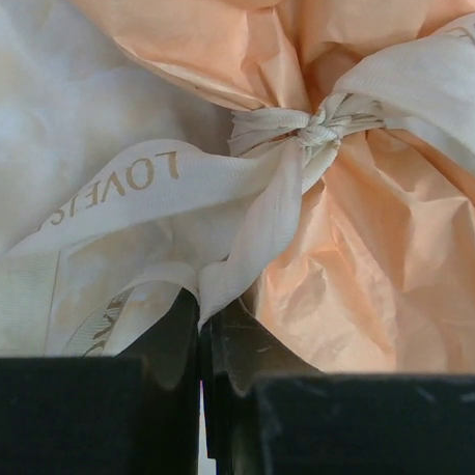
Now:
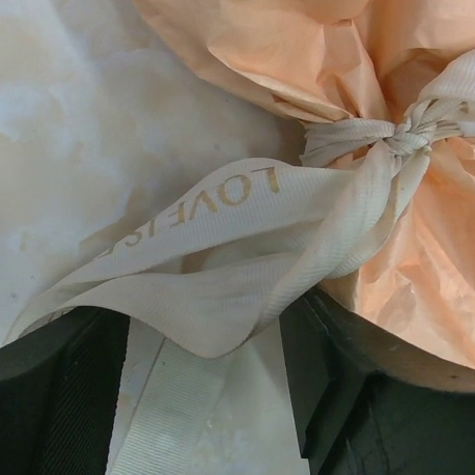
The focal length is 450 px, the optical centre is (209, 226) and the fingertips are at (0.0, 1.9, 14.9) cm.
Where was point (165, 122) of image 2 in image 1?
[143, 133]
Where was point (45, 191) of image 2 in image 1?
[32, 210]
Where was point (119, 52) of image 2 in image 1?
[99, 71]
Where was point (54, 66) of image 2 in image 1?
[35, 88]
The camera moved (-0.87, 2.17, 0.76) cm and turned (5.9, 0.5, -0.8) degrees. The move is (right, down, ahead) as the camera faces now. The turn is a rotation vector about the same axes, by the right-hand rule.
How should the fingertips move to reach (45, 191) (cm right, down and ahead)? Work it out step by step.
In image 1: (32, 210)
Lens distortion: small
Without the rotation = (32, 210) rotated by (-5.9, -0.5, 0.8) degrees = (27, 254)
Disparity in y = 254 - 191 = 63 px
Pixels from centre = 254 - 226 = 28 px
Depth = (focal length * move down - pixels from centre * move ahead) / disparity = (450 * 2.17 - 28 * 0.76) / 63 = (976.5 - 21.28) / 63 = 955.22 / 63 = 15.2 cm
Right of the camera = (x - centre x) * depth / focal length = (45 - 209) * 15.2 / 450 = -5.5 cm
Down from the camera = (y - centre y) * depth / focal length = (191 - 226) * 15.2 / 450 = -1.2 cm
Offset = (right, down, depth) - fingertips = (-5.5, -1.2, 15.2) - (0.0, 1.9, 14.9) = (-5.5, -3.1, 0.3) cm
Is that point where the fingertips would close? no
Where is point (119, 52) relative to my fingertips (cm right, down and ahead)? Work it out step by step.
In image 1: (99, 71)
Lens distortion: small
Without the rotation = (99, 71) rotated by (-5.9, -0.5, 0.8) degrees = (100, 119)
Disparity in y = 119 - 52 = 67 px
Pixels from centre = 119 - 226 = -107 px
Depth = (focal length * move down - pixels from centre * move ahead) / disparity = (450 * 2.17 - (-107) * 0.76) / 67 = (976.5 - (-81.32)) / 67 = 1057.82 / 67 = 15.8 cm
Right of the camera = (x - centre x) * depth / focal length = (119 - 209) * 15.8 / 450 = -3.2 cm
Down from the camera = (y - centre y) * depth / focal length = (52 - 226) * 15.8 / 450 = -6.1 cm
Offset = (right, down, depth) - fingertips = (-3.2, -6.1, 15.8) - (0.0, 1.9, 14.9) = (-3.2, -8.0, 0.9) cm
Is that point where the fingertips would close? no
